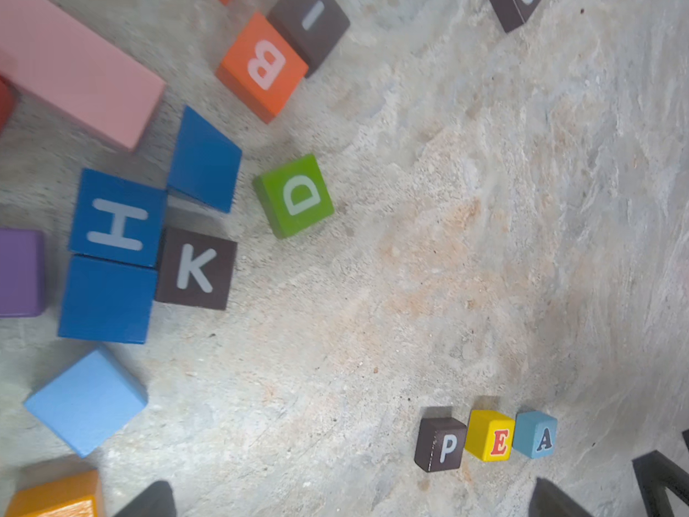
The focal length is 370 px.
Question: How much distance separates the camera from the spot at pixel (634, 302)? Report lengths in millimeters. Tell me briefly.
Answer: The z-distance from the camera to the spot at pixel (634, 302) is 370 millimeters.

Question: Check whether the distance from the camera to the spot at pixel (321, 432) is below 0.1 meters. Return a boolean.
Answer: false

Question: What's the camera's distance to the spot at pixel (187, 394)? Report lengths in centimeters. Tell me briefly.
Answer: The spot at pixel (187, 394) is at a depth of 17.2 centimeters.

